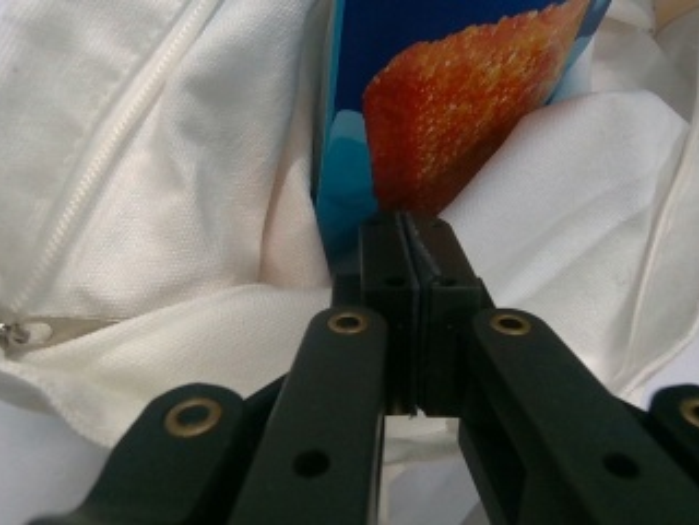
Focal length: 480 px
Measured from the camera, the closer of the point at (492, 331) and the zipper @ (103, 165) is the point at (492, 331).
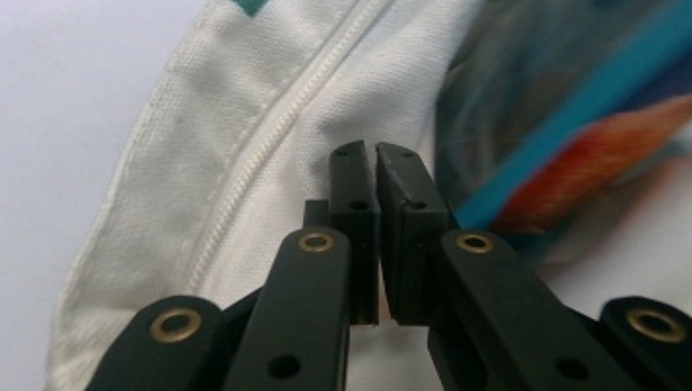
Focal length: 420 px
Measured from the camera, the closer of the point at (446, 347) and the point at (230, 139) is the point at (446, 347).
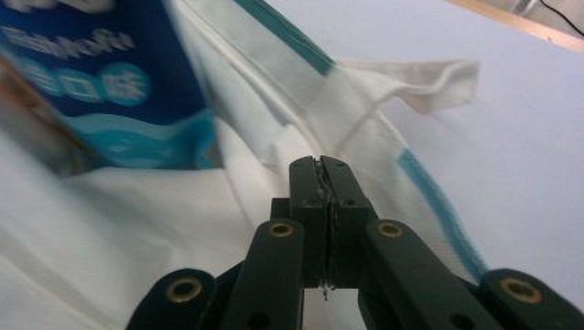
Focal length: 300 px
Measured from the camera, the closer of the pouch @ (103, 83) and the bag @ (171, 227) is the pouch.
